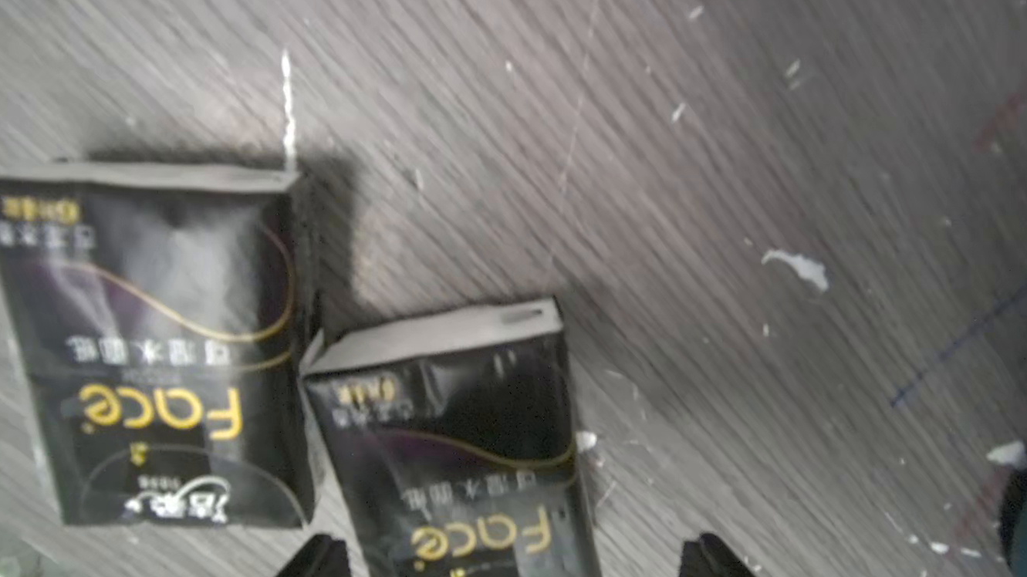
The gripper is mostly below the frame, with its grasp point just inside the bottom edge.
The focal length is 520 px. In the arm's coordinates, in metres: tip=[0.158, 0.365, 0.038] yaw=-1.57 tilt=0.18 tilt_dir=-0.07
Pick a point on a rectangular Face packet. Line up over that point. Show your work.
Rectangular Face packet: at (157, 288)
Going straight down, the gripper lands at: (529, 547)
Gap right in the image ~ -0.060 m
Gap up in the image ~ 0.048 m
Image right, in the arm's axes = (cos(yaw), sin(yaw)) = (cos(-1.57), sin(-1.57)) = (0.001, -1.000)
Image up, in the arm's axes = (-sin(yaw), cos(yaw)) = (1.000, 0.001)
Move = gap right * image right + gap up * image up = -0.060 * (0.001, -1.000) + 0.048 * (1.000, 0.001) = (0.048, 0.060) m
Goal = tip + move = (0.158, 0.365) + (0.048, 0.060) = (0.206, 0.425) m
Length of the move = sqrt(0.048**2 + 0.060**2) = 0.077 m
Lined up already (within 0.02 m)? 0.077 >= 0.02, so no
